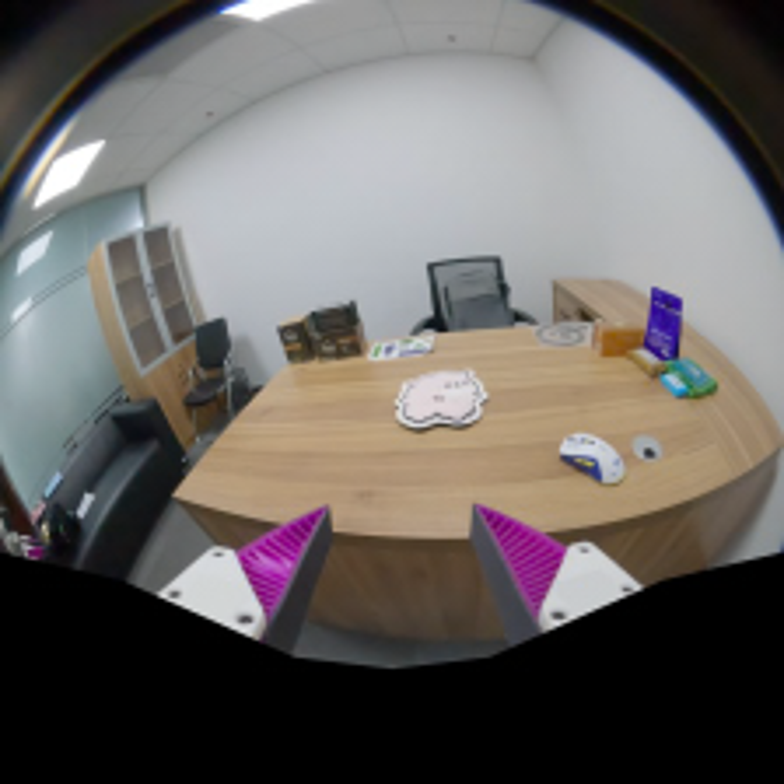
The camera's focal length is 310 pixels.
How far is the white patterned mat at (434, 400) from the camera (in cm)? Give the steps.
Real size ~ 18.9 cm
Edges: (397, 400), (484, 400)
Size in pixels = 484 - 397 = 87 px
Distance = focal length * real size / size in pixels = 310 * 18.9 / 87 = 67.3 cm
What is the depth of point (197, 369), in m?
2.213
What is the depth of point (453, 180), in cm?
152.5
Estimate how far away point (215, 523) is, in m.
0.509
